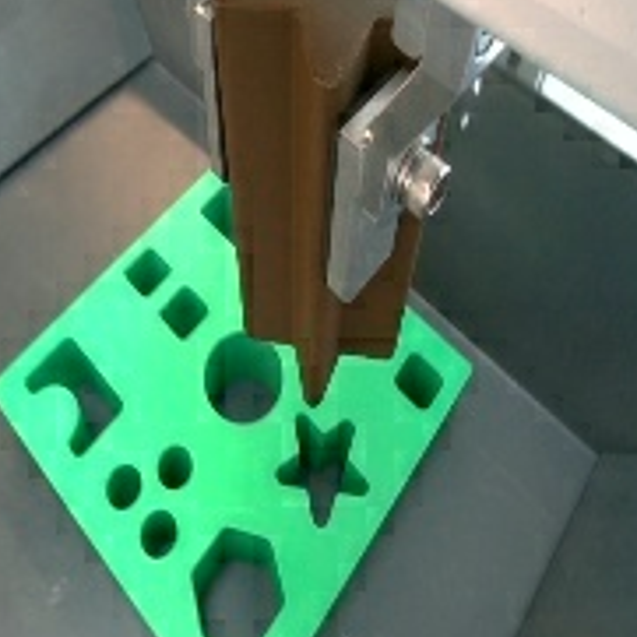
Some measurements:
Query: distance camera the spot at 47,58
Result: 49.6 cm
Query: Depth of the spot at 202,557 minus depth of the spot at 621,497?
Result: -6.9 cm
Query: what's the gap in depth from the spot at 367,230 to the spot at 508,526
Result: 26.1 cm
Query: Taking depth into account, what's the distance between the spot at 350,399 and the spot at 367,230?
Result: 24.0 cm
